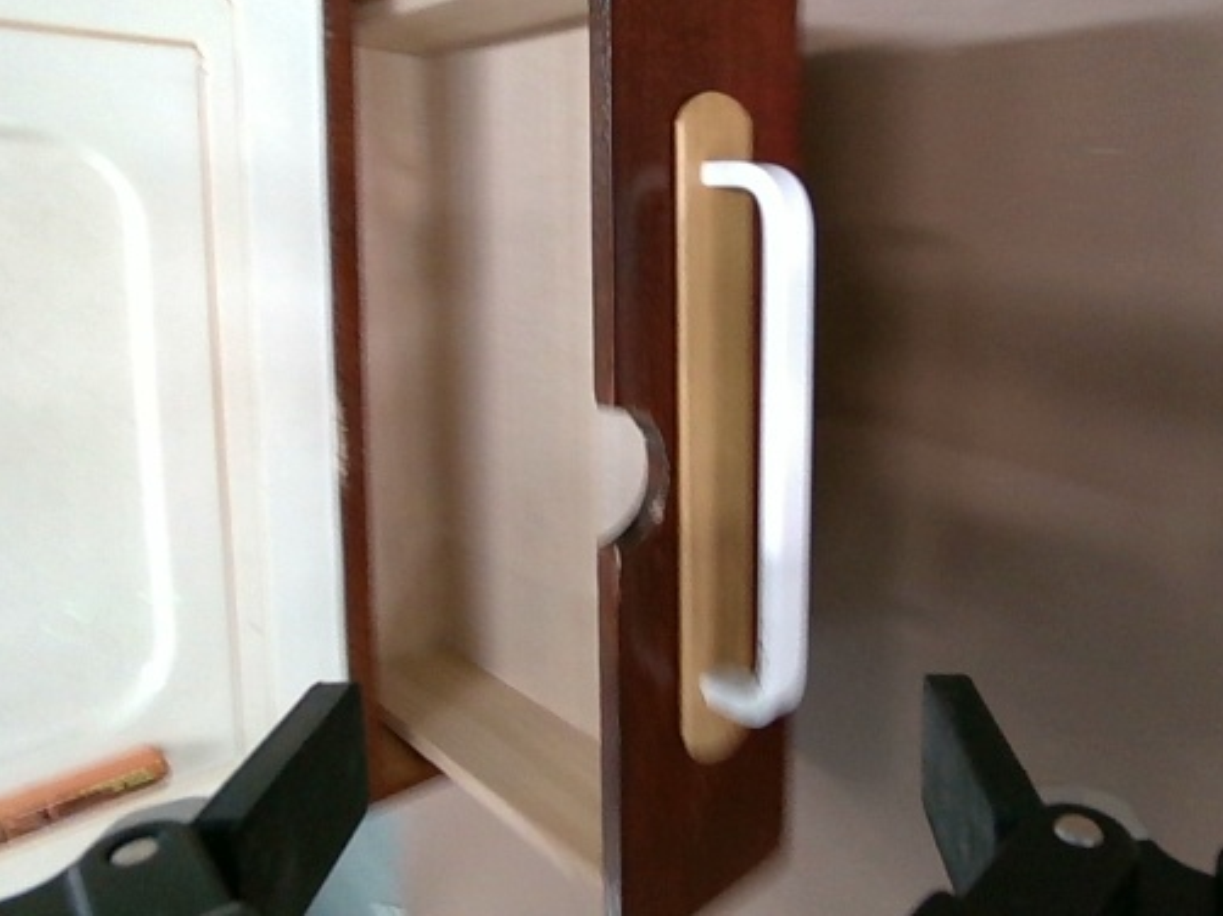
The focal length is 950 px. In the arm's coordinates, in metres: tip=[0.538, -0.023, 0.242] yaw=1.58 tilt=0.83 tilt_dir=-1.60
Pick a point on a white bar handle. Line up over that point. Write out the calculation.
White bar handle: at (780, 429)
Spot straight below the gripper: (1186, 423)
Offset right in the picture ≈ -0.063 m
Offset up in the picture ≈ 0.011 m
Picture right, in the arm's axes = (cos(yaw), sin(yaw)) = (cos(1.58), sin(1.58)) = (-0.009, 1.000)
Picture up, in the arm's axes = (-sin(yaw), cos(yaw)) = (-1.000, -0.009)
Move = offset right * picture right + offset up * picture up = -0.063 * (-0.009, 1.000) + 0.011 * (-1.000, -0.009) = (-0.010, -0.063) m
Goal = tip + move = (0.538, -0.023) + (-0.010, -0.063) = (0.528, -0.086) m
Length of the move = sqrt((-0.010)^2 + (-0.063)^2) = 0.064 m
Lined up already (within 0.02 m)? 0.064 >= 0.02, so no
